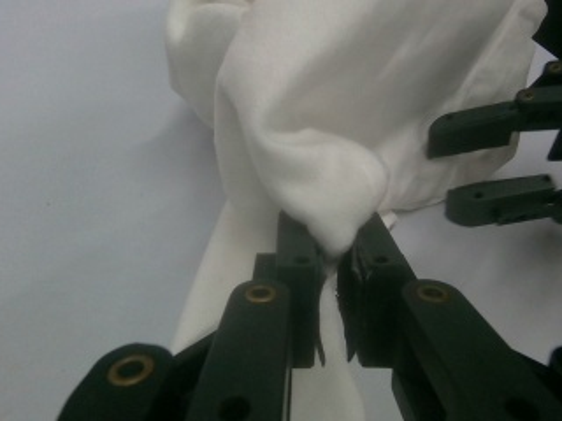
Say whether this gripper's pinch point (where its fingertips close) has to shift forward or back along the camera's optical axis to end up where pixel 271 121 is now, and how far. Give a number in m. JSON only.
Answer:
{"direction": "back", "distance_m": 0.019}

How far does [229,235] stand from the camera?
0.159 metres

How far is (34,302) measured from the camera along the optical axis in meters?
0.128

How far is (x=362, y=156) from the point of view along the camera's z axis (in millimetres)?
99

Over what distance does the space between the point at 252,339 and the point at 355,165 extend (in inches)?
2.11

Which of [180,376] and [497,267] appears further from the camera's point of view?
[497,267]

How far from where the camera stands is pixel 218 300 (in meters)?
0.138

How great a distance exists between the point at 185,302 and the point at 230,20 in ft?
0.320

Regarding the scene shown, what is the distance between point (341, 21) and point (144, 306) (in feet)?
0.371

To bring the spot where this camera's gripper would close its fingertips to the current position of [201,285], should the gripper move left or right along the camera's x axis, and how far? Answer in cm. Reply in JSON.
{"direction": "left", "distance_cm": 4.2}

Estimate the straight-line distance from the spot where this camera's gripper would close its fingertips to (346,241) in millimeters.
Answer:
20

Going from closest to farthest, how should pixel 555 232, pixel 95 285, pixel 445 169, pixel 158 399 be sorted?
pixel 158 399 < pixel 95 285 < pixel 445 169 < pixel 555 232

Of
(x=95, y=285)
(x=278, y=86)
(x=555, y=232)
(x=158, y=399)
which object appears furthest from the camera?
(x=555, y=232)

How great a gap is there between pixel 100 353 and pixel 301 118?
0.100m

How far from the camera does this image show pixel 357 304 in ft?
0.266

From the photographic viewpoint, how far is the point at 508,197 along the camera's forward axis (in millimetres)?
155

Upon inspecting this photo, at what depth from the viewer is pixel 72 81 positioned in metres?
0.180

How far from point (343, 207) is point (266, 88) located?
0.114 feet

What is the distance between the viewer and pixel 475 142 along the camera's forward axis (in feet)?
0.600

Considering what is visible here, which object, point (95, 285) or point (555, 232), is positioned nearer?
point (95, 285)

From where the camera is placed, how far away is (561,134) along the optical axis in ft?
0.643

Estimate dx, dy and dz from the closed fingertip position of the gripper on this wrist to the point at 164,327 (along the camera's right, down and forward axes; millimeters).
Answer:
(-53, 34, 23)

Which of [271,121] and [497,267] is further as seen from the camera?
[497,267]

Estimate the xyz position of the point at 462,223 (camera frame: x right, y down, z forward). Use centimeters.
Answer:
(8.3, 0.6, 17.2)

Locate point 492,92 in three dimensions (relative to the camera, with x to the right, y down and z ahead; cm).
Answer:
(10.2, -5.7, 18.0)

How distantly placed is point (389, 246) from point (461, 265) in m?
0.137

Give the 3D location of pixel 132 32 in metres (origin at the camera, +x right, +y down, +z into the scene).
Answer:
(-0.082, -0.098, 0.210)
